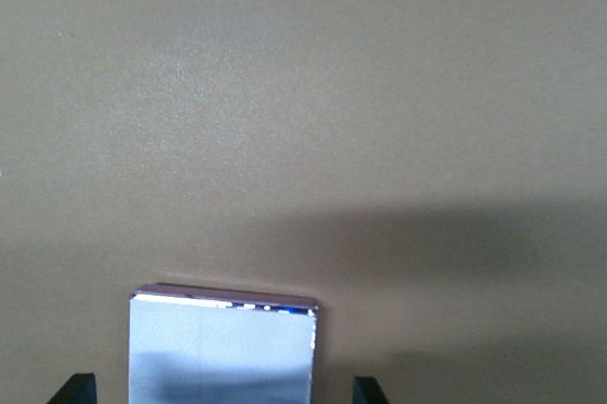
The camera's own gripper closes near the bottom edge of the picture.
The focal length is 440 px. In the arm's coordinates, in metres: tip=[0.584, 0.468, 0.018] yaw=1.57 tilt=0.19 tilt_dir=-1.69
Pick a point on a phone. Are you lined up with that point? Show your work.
Phone: pixel (221, 359)
Spot straight below the gripper: (232, 382)
Offset right in the image ≈ -0.003 m
Offset up in the image ≈ 0.009 m
Image right, in the arm's axes = (cos(yaw), sin(yaw)) = (cos(1.57), sin(1.57)) = (0.001, 1.000)
Image up, in the arm's axes = (-sin(yaw), cos(yaw)) = (-1.000, 0.001)
Move = offset right * image right + offset up * image up = -0.003 * (0.001, 1.000) + 0.009 * (-1.000, 0.001) = (-0.009, -0.003) m
New position = tip + move = (0.584, 0.468) + (-0.009, -0.003) = (0.575, 0.465) m
Length of the move = sqrt((-0.009)^2 + (-0.003)^2) = 0.009 m
Lined up (within 0.02 m)? 0.009 < 0.02, so yes
